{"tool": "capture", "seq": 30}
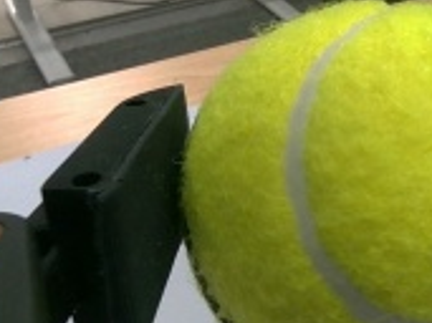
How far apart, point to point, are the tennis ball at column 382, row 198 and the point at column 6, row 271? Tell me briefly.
Somewhere around 5 cm.
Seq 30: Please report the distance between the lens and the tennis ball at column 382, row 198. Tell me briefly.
I'd estimate 6 cm.
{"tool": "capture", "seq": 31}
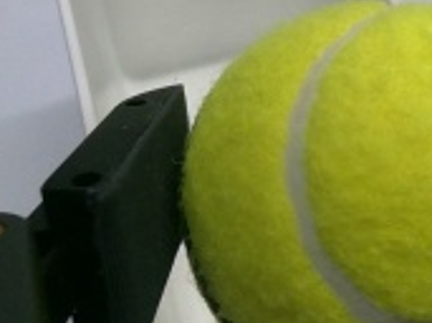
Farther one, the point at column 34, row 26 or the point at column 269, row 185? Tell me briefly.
I think the point at column 34, row 26.
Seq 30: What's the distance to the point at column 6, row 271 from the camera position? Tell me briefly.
Its depth is about 7 cm.
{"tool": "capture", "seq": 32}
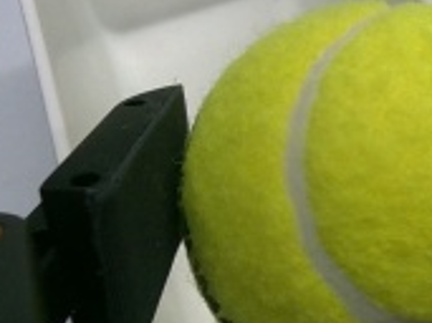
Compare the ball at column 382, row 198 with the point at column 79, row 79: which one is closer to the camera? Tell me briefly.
The ball at column 382, row 198 is nearer the lens.
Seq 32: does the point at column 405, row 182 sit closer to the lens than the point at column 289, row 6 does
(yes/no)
Yes
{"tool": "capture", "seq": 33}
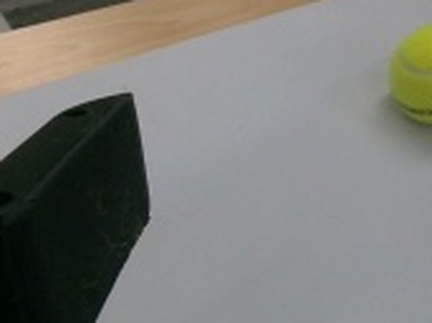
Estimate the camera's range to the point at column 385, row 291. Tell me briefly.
The depth is 27 cm.
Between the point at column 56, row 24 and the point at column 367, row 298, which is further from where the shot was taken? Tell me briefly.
The point at column 56, row 24 lies farther out.
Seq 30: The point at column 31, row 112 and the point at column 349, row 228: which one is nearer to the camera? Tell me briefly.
The point at column 349, row 228 sits closer.
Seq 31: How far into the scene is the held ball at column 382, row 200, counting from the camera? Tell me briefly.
About 6 cm from the camera.
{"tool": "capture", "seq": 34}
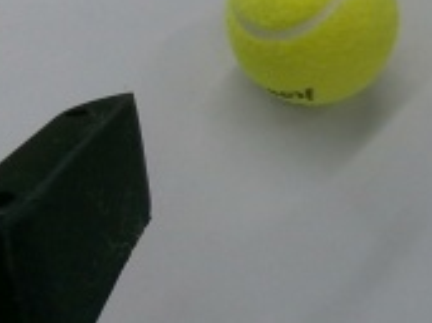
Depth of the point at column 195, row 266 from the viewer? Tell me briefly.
That's 20 cm.
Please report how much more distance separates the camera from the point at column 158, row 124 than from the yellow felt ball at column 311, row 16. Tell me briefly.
Looks like 5 cm.
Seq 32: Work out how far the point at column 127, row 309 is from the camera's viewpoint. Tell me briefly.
8 cm.
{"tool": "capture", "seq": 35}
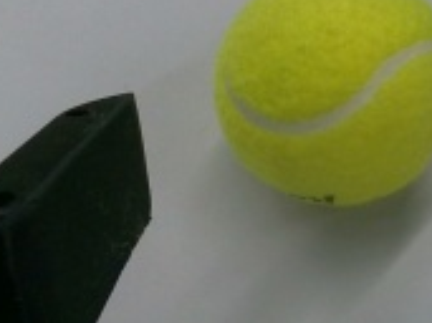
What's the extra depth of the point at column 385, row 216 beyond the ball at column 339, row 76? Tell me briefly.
Something like 4 cm.
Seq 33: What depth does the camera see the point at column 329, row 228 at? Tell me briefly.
30 cm, roughly.
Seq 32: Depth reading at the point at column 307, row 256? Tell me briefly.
About 6 cm.
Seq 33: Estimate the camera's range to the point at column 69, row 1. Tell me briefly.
174 cm, roughly.
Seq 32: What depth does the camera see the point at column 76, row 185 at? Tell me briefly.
The point at column 76, row 185 sits about 8 cm away.
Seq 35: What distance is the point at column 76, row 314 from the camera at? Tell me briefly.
Maybe 8 cm.
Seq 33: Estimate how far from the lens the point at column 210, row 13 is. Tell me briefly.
Roughly 49 cm.
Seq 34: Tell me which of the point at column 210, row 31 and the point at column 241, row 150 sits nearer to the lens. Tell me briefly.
the point at column 241, row 150
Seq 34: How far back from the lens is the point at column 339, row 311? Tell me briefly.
It's 18 cm away.
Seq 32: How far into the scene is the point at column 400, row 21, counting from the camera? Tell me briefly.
7 cm.
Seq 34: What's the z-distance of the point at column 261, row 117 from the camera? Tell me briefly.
23 cm.
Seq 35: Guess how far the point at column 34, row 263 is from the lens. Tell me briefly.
About 8 cm.
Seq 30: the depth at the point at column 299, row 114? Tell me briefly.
Roughly 6 cm.
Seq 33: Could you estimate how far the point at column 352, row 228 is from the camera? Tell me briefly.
Roughly 30 cm from the viewpoint.
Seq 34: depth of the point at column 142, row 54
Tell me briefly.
Looks like 26 cm.
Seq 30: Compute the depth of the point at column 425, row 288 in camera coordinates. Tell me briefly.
The point at column 425, row 288 sits about 6 cm away.
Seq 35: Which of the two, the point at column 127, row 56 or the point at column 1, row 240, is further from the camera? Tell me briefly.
Probably the point at column 127, row 56.
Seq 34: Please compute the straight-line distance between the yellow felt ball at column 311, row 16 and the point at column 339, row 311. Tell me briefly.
That's roughly 10 cm.
